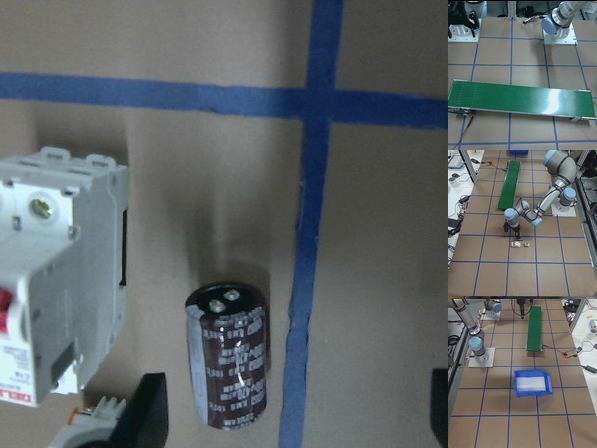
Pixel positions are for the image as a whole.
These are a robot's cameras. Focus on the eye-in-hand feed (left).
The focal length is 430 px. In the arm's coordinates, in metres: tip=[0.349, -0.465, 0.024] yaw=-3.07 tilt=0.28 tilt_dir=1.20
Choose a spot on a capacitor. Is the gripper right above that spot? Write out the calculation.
Capacitor: pixel (229, 355)
Spot straight below the gripper: (298, 336)
Offset right in the picture ~ -0.023 m
Offset up in the picture ~ 0.012 m, after correcting for the viewing angle (in raw pixels, the point is below the landing spot)
Picture right, in the arm's axes = (cos(yaw), sin(yaw)) = (cos(-3.07), sin(-3.07)) = (-0.997, -0.072)
Picture up, in the arm's axes = (-sin(yaw), cos(yaw)) = (0.072, -0.997)
Move = offset right * picture right + offset up * picture up = -0.023 * (-0.997, -0.072) + 0.012 * (0.072, -0.997) = (0.024, -0.010) m
Goal = tip + move = (0.349, -0.465) + (0.024, -0.010) = (0.373, -0.475) m
Distance to move = sqrt(0.024**2 + (-0.010)**2) = 0.026 m
Lined up (within 0.02 m)? 0.026 >= 0.02, so no
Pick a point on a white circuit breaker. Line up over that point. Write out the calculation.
White circuit breaker: pixel (36, 299)
Spot straight below the gripper: (298, 336)
Offset right in the picture ~ -0.070 m
Offset up in the picture ~ 0.051 m
Picture right, in the arm's axes = (cos(yaw), sin(yaw)) = (cos(-3.07), sin(-3.07)) = (-0.997, -0.072)
Picture up, in the arm's axes = (-sin(yaw), cos(yaw)) = (0.072, -0.997)
Move = offset right * picture right + offset up * picture up = -0.070 * (-0.997, -0.072) + 0.051 * (0.072, -0.997) = (0.073, -0.046) m
Goal = tip + move = (0.349, -0.465) + (0.073, -0.046) = (0.422, -0.511) m
Distance to move = sqrt(0.073**2 + (-0.046)**2) = 0.086 m
Already lined up (within 0.02 m)? 0.086 >= 0.02, so no
